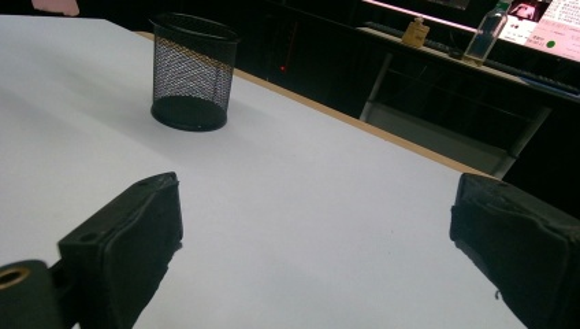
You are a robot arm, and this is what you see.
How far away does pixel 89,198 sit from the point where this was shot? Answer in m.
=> 0.201 meters from the camera.
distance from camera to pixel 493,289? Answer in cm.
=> Roughly 22.4 centimeters.
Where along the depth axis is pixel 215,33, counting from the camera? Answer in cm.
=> It's roughly 32.2 centimeters from the lens.
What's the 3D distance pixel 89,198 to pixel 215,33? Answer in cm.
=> ~21.2 centimeters
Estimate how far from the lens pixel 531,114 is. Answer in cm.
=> Depth: 138.5 centimeters.
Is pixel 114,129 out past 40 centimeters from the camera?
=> no
